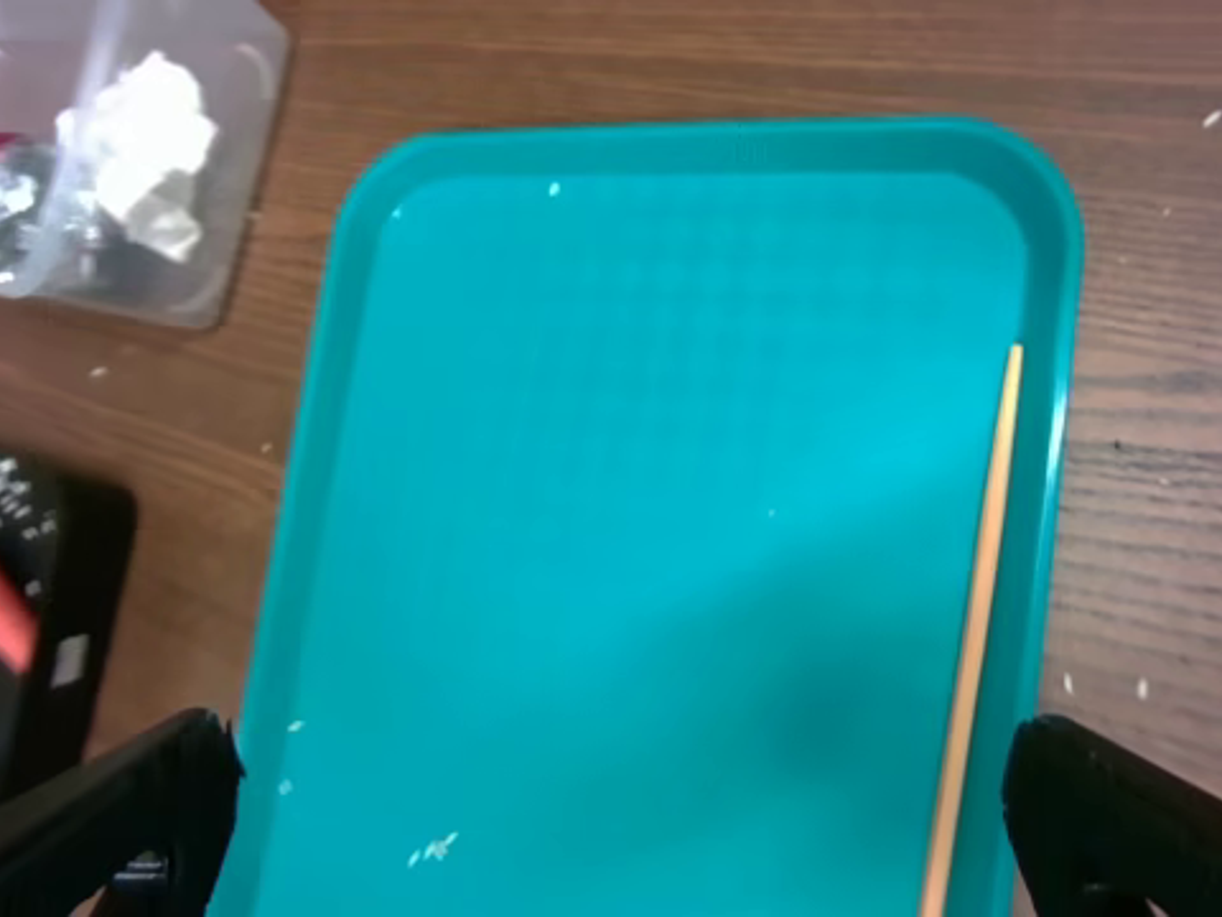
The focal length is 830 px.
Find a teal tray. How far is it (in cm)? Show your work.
Position in the image: (668, 327)
Edges: (282, 514), (1053, 521)
Size in pixels = sqrt((1053 - 282)**2 + (521 - 514)**2) = 771 px
Real size ~ 30.4 cm
Distance from the camera = focal length * real size / size in pixels = 830 * 30.4 / 771 = 32.7 cm
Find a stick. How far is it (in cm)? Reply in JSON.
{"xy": [991, 526], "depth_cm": 26.6}
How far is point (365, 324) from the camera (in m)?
0.38
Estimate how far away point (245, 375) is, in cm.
40.6
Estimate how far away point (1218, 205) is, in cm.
26.2
